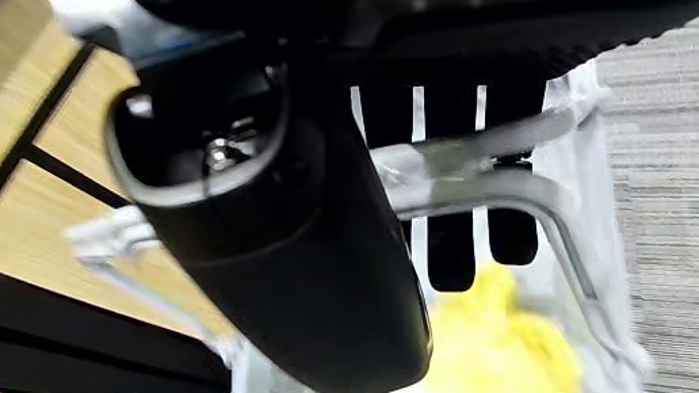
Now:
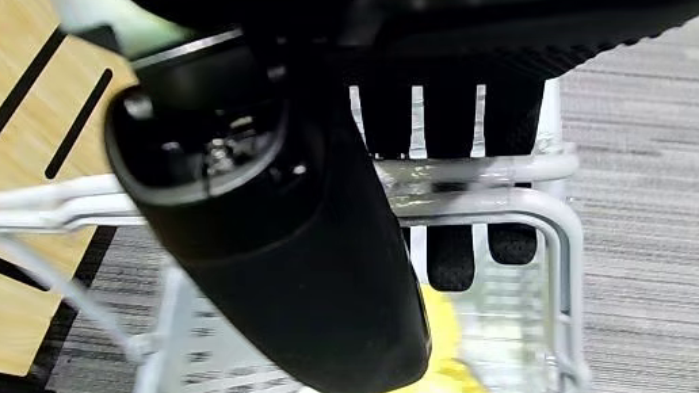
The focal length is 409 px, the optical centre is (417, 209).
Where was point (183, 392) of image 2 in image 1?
hidden
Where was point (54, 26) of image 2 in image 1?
hidden
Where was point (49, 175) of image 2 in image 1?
hidden
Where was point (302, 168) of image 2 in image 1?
on the gripper
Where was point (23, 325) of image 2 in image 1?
hidden
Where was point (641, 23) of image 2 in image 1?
on the gripper
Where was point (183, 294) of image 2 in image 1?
hidden
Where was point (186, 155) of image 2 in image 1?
on the gripper
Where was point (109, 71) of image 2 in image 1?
hidden
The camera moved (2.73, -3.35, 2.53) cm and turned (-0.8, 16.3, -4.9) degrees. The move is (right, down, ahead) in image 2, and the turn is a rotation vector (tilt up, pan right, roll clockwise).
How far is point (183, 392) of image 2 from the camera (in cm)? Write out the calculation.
In image 1: hidden, so can't triangulate
Estimated depth ~ 27.5 cm
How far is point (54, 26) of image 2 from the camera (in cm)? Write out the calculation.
In image 1: hidden, so can't triangulate
Estimated depth ~ 53.1 cm
